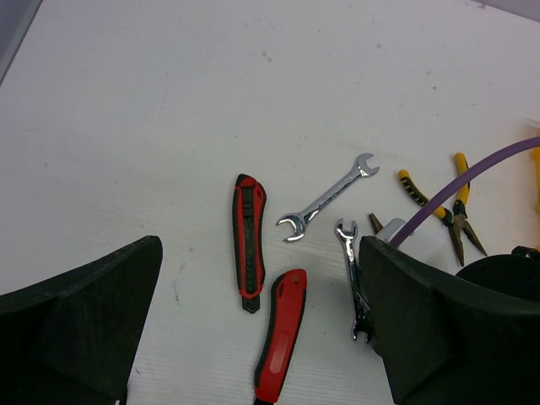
- If you cropped rows off the top of the photo one at a time, which of the long silver wrench located at <299, 219> or the shorter wrench located at <363, 324> would disappear first?
- The long silver wrench.
- To drag the shorter wrench located at <363, 324> toward the middle of the image, which side of it do you hold, left or right?
- Left.
- Taking the top-left corner as the origin, which would have the maximum y pixel coordinate, the long silver wrench located at <299, 219> or the shorter wrench located at <363, 324>?
- The shorter wrench.
- To find the shorter wrench located at <363, 324> in a copy of this photo flipped top-to-bottom, should you look on the right or left?
- Right.
